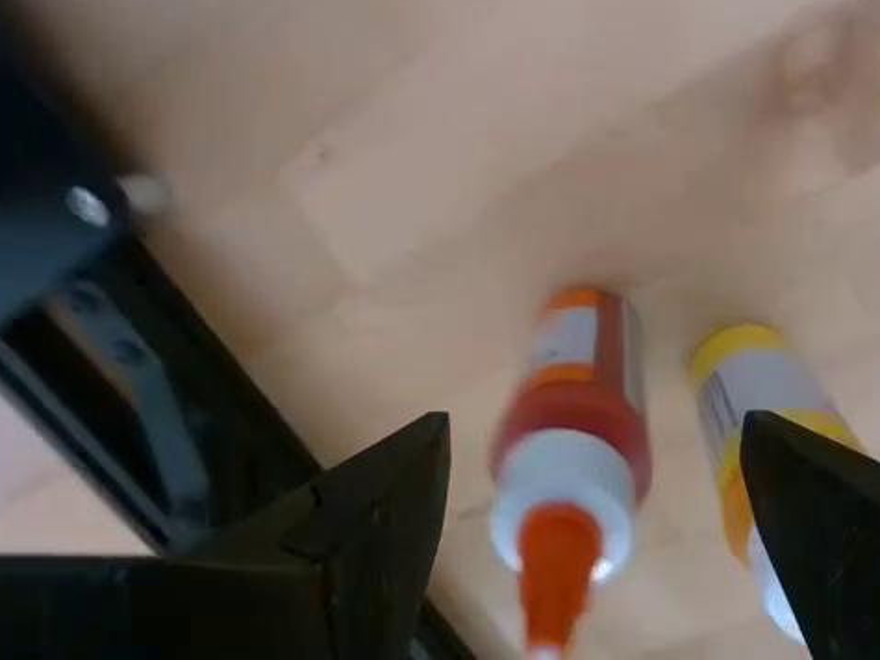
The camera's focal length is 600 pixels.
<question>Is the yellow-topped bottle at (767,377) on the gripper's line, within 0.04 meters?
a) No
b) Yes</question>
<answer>a) No</answer>
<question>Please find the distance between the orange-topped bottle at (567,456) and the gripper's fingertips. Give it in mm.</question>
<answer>4 millimeters</answer>
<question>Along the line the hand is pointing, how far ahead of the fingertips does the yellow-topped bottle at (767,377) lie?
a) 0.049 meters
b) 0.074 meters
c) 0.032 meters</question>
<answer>a) 0.049 meters</answer>
